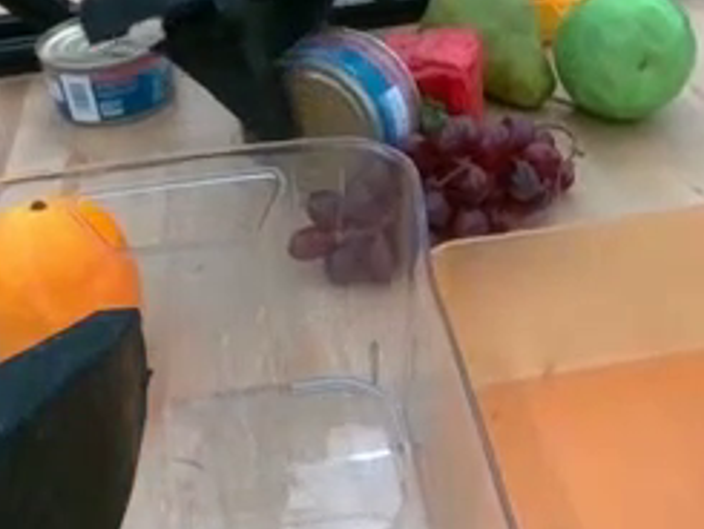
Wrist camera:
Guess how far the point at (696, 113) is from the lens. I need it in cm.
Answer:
Roughly 53.5cm.
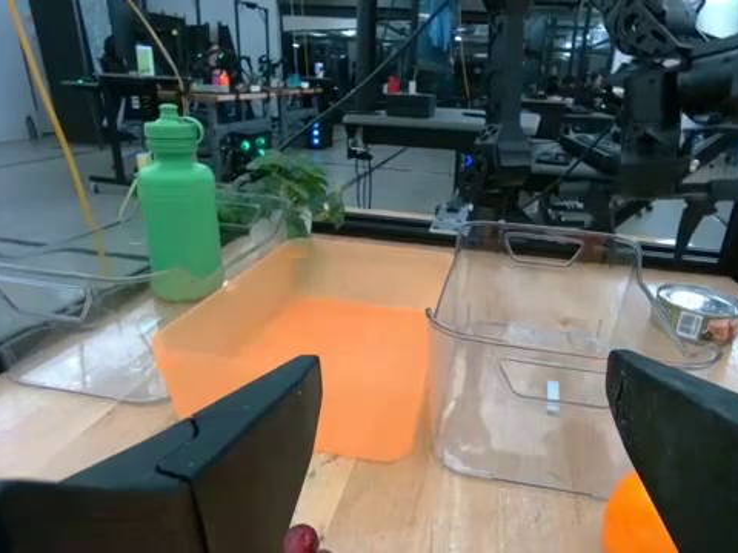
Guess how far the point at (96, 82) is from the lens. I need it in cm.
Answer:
Roughly 366.0cm.
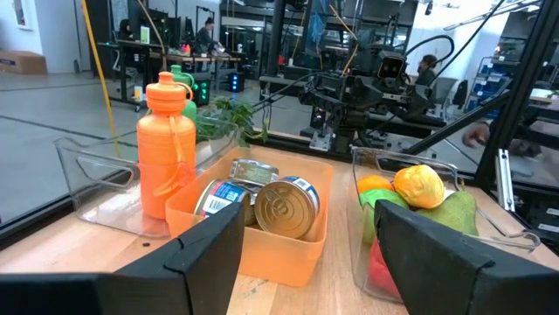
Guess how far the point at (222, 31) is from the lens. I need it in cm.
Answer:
Roughly 474.3cm.
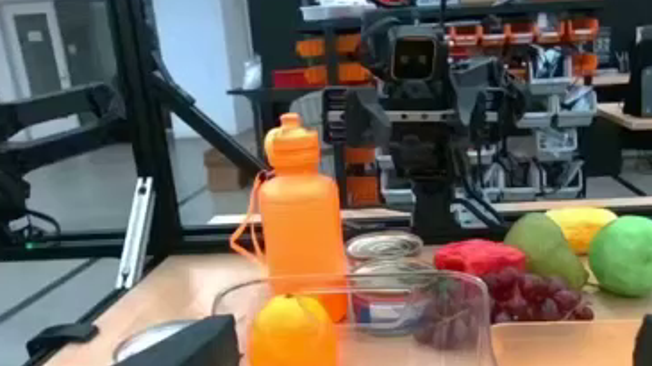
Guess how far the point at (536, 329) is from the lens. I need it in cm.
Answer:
Roughly 36.5cm.
